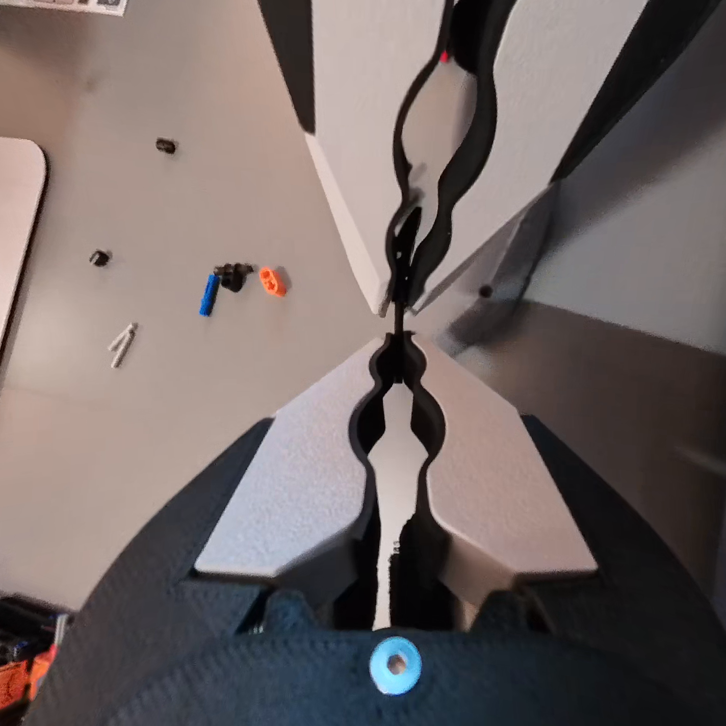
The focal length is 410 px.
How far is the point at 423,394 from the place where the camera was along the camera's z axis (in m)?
0.101

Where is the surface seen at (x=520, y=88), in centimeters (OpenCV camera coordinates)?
(3.4, -5.8, 8.7)

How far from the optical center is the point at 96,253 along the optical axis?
27.8cm

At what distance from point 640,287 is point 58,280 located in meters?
0.347

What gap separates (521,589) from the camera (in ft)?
0.191

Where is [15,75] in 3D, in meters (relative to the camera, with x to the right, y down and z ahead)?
(-0.260, -0.216, 0.348)

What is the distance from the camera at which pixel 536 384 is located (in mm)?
167

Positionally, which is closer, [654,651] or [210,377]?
[654,651]

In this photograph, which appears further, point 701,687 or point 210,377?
point 210,377

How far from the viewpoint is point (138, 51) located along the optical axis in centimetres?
29.4

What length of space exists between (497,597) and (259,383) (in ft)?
0.609

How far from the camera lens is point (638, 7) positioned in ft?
0.250

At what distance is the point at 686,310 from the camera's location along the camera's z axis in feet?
0.486

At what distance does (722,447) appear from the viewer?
0.452 ft

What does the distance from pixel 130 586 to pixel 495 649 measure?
53 mm

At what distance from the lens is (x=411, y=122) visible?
20.7cm

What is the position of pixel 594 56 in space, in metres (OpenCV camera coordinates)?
(0.047, -0.062, 0.082)

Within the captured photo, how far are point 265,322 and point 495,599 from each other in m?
0.194

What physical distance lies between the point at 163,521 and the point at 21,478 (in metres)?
0.296

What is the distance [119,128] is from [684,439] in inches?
14.40
